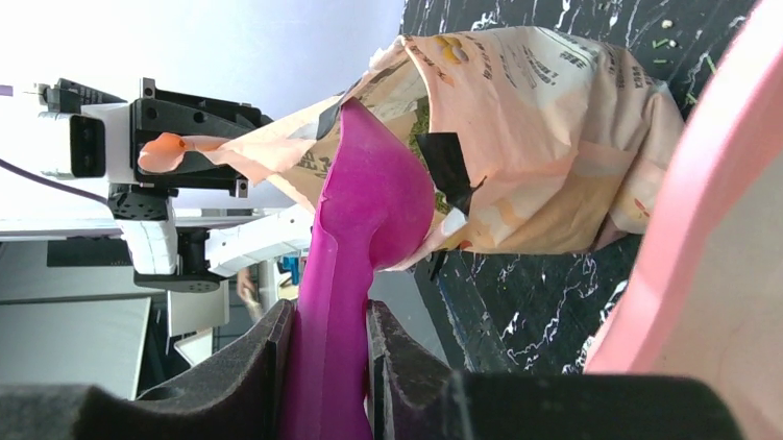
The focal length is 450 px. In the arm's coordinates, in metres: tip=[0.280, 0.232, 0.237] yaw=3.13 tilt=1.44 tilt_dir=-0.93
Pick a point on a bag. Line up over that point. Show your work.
Bag: pixel (557, 112)
Going straight down, the gripper lands at: (725, 296)
Error right in the picture ≈ -0.037 m
Error up in the picture ≈ 0.088 m
Picture right, in the arm's axes = (cos(yaw), sin(yaw)) = (cos(3.13), sin(3.13)) = (-1.000, 0.012)
Picture up, in the arm's axes = (-sin(yaw), cos(yaw)) = (-0.012, -1.000)
Move = error right × picture right + error up × picture up = -0.037 × (-1.000, 0.012) + 0.088 × (-0.012, -1.000) = (0.036, -0.088) m
Target = tip + move = (0.280, 0.232) + (0.036, -0.088) = (0.316, 0.144) m
Distance to move = √(0.036² + (-0.088)²) = 0.095 m
Already lined up (within 0.02 m)? 0.095 ≥ 0.02, so no
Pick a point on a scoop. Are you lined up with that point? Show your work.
Scoop: pixel (376, 198)
Going straight down, the gripper lands at: (725, 296)
Error right in the picture ≈ -0.013 m
Error up in the picture ≈ 0.039 m
Picture right, in the arm's axes = (cos(yaw), sin(yaw)) = (cos(3.13), sin(3.13)) = (-1.000, 0.012)
Picture up, in the arm's axes = (-sin(yaw), cos(yaw)) = (-0.012, -1.000)
Move = error right × picture right + error up × picture up = -0.013 × (-1.000, 0.012) + 0.039 × (-0.012, -1.000) = (0.013, -0.039) m
Target = tip + move = (0.280, 0.232) + (0.013, -0.039) = (0.293, 0.193) m
Distance to move = √(0.013² + (-0.039)²) = 0.041 m
Lined up (within 0.02 m)? 0.041 ≥ 0.02, so no
